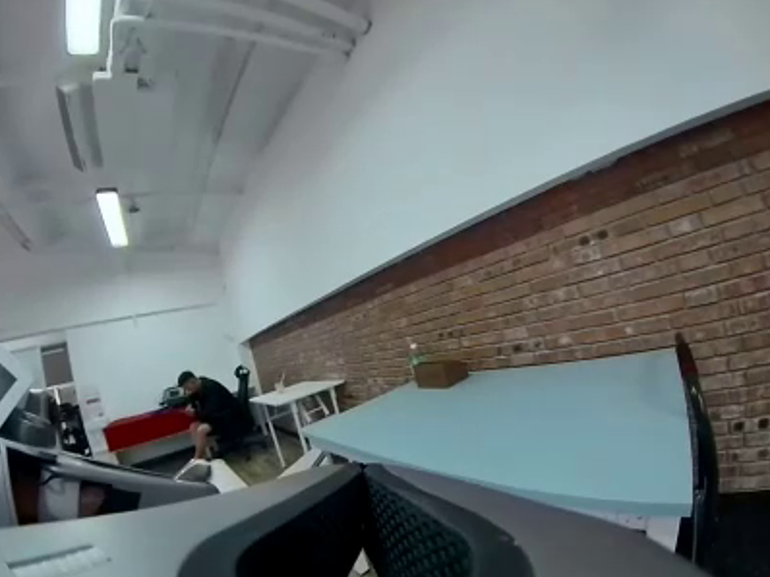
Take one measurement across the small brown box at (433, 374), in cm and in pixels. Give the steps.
Real size ≈ 23.6 cm
Endpoints: (414, 374), (467, 374)
Size in pixels = 467 - 414 = 53 px
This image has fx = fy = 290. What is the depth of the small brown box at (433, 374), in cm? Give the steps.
Distance = focal length · real size / size in pixels = 290 · 23.6 / 53 = 129.1 cm
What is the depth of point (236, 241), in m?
3.575
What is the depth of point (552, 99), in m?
0.749
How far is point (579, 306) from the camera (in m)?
0.958
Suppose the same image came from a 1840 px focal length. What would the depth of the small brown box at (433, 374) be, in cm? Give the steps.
Distance = focal length · real size / size in pixels = 1840 · 23.6 / 53 = 819.3 cm
